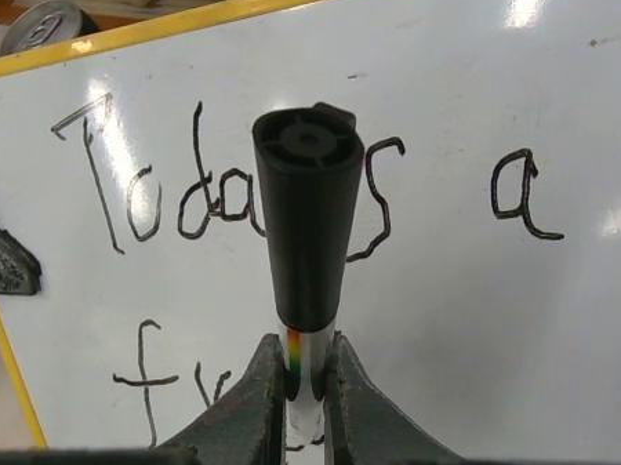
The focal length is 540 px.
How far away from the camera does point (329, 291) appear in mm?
89

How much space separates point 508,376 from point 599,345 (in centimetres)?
2.9

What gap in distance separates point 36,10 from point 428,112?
26.2 cm

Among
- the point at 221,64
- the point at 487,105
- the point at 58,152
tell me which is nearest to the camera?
the point at 487,105

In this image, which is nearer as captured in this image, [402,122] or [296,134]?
[296,134]

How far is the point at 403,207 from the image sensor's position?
0.549 feet

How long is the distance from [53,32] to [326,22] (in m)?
0.208

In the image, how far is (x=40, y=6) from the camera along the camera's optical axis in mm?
316

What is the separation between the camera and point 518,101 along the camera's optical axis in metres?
0.149

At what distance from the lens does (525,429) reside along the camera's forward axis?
0.172m

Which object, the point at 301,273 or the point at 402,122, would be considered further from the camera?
the point at 402,122

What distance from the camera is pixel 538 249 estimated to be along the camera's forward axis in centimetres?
15.7

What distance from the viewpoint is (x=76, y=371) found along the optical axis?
0.227m

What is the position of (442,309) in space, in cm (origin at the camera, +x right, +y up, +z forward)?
(4.2, -2.5, 17.1)

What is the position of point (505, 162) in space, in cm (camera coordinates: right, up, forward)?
(5.6, 2.0, 15.4)

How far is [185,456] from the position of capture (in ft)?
0.122

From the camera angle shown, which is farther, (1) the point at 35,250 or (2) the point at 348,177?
(1) the point at 35,250

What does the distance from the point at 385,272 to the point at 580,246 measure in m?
0.058

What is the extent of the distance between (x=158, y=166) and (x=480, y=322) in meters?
0.120

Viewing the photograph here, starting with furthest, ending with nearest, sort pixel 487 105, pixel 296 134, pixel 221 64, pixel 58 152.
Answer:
pixel 58 152 → pixel 221 64 → pixel 487 105 → pixel 296 134

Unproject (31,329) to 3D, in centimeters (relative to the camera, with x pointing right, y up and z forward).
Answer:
(-11.8, -4.1, 22.9)

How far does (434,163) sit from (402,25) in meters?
0.039

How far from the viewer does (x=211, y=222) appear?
0.190 meters
